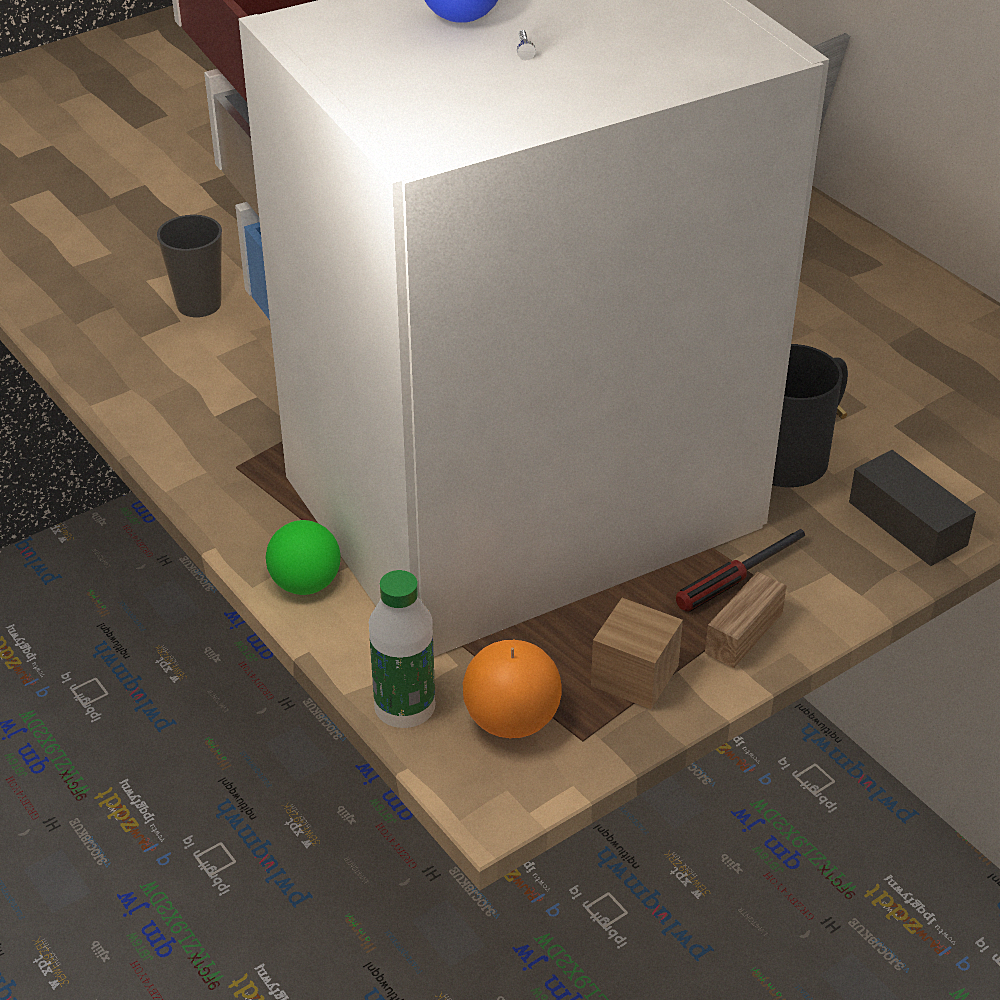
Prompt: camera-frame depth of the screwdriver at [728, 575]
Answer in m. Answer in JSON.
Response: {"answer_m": 1.62}

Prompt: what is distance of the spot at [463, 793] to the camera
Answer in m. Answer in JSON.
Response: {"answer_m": 1.46}

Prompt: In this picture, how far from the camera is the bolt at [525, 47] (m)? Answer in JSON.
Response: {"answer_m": 1.37}

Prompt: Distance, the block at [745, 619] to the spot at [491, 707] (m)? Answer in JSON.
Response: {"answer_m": 0.25}

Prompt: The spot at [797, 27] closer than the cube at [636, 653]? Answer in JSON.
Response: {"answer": false}

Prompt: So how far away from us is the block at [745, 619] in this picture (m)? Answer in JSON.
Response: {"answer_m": 1.55}

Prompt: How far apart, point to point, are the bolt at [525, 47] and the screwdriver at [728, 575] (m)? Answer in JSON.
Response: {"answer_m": 0.51}

